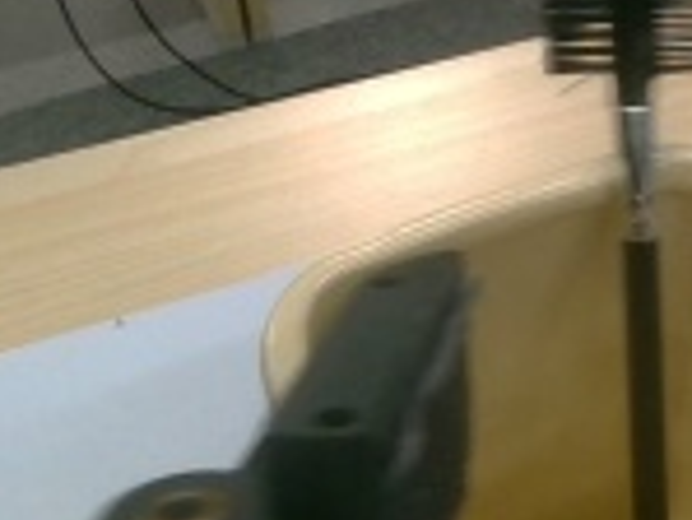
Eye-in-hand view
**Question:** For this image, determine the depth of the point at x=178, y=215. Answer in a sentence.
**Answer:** The camera sees the point at x=178, y=215 at a depth of 34.0 cm.

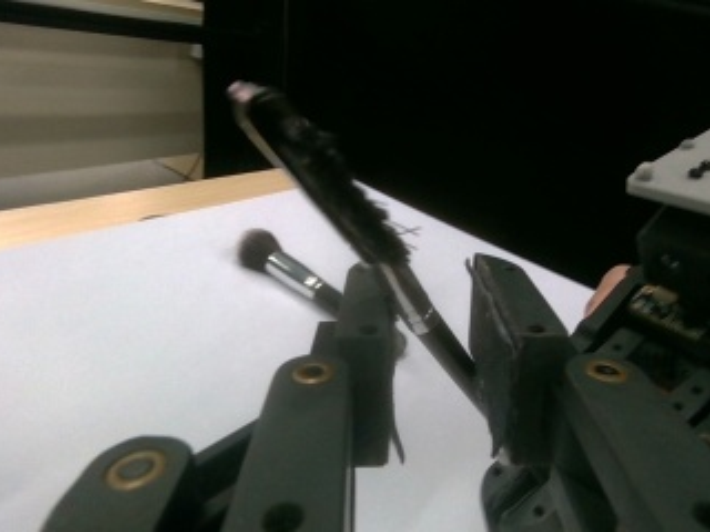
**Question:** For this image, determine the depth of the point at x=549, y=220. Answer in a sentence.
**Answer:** The camera sees the point at x=549, y=220 at a depth of 96.4 cm.

